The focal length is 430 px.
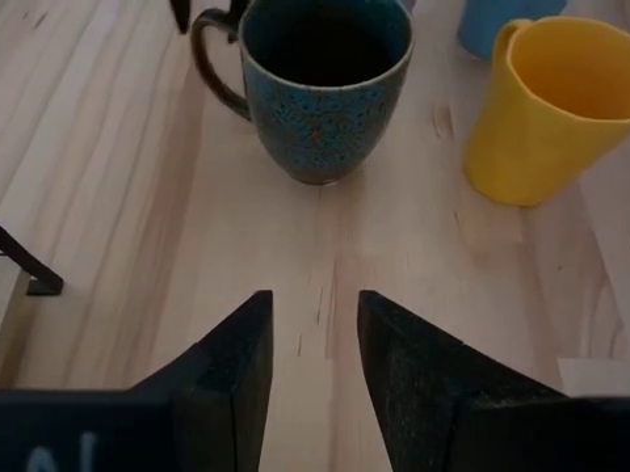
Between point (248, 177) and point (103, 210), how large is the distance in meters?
0.112

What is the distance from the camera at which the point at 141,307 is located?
0.894 ft

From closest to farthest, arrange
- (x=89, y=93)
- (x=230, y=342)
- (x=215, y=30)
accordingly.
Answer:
(x=230, y=342)
(x=89, y=93)
(x=215, y=30)

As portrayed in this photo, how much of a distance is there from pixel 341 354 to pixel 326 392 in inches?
0.99

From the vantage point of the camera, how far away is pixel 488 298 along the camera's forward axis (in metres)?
0.291

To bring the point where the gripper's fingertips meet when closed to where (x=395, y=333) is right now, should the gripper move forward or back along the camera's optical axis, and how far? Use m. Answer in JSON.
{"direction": "back", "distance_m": 0.029}

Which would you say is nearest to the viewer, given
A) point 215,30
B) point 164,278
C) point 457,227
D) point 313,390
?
point 313,390

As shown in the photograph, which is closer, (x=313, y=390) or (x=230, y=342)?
(x=230, y=342)

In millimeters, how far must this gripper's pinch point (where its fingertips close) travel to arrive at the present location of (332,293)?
178

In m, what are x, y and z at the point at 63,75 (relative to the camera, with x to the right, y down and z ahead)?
(-0.228, -0.146, 0.369)

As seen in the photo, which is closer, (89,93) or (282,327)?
(282,327)

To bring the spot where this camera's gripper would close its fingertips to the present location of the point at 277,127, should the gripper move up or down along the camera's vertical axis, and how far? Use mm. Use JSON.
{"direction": "up", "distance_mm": 84}

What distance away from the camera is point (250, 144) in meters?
0.342

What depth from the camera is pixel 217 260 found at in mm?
292

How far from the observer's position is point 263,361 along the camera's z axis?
8.3 centimetres

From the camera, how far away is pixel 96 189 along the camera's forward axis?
12.37 inches

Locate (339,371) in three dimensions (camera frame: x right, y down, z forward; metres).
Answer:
(0.014, 0.083, 0.262)

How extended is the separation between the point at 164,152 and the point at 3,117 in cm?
15.0

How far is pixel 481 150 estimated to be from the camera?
12.21 inches

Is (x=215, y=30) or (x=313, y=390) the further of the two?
(x=215, y=30)

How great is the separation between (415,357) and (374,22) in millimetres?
245

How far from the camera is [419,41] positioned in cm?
41.0

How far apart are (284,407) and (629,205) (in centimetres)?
29.3

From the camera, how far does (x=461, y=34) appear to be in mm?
406

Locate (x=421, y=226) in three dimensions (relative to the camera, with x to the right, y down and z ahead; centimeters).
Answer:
(7.7, -0.7, 31.4)

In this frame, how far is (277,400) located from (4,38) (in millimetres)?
425

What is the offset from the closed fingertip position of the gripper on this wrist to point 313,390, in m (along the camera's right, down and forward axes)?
(-0.003, 0.073, 0.146)
